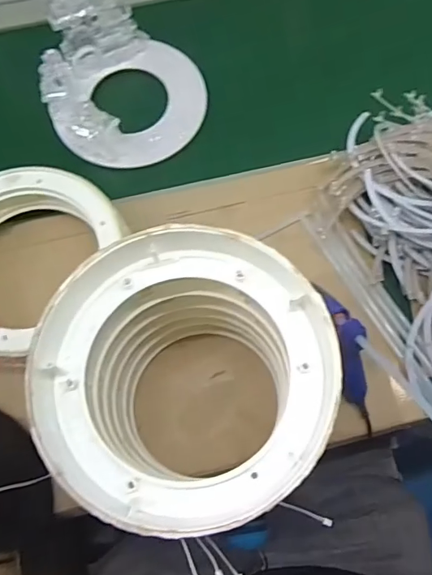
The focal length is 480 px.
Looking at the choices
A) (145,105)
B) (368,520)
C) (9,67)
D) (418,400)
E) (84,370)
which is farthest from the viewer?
(9,67)

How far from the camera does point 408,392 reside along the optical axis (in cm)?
49.7

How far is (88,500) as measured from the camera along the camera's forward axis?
1.015ft

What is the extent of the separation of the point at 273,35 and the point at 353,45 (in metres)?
0.13

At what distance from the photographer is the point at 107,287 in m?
0.38

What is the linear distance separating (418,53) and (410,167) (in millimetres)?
360

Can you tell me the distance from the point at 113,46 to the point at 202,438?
512mm

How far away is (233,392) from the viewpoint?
513 mm

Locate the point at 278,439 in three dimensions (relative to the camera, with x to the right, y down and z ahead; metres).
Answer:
(0.046, 0.112, 0.339)

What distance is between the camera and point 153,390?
513mm

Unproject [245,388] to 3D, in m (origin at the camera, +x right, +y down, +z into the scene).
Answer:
(0.033, 0.112, 0.513)

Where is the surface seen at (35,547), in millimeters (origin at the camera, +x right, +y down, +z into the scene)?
(-225, 326, 585)

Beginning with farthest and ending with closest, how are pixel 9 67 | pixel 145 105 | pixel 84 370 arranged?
1. pixel 9 67
2. pixel 145 105
3. pixel 84 370

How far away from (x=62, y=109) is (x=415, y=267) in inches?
18.75

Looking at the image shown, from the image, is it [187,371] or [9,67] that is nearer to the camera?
[187,371]

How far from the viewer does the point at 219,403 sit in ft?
1.67

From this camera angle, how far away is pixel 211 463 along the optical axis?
1.572ft

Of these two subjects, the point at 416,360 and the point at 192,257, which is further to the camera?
the point at 416,360

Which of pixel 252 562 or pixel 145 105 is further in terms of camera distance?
pixel 145 105

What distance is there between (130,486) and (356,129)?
1.540 feet

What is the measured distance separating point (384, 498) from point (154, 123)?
0.56 m

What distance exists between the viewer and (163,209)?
23.48 inches

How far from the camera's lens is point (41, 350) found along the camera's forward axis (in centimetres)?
34.8
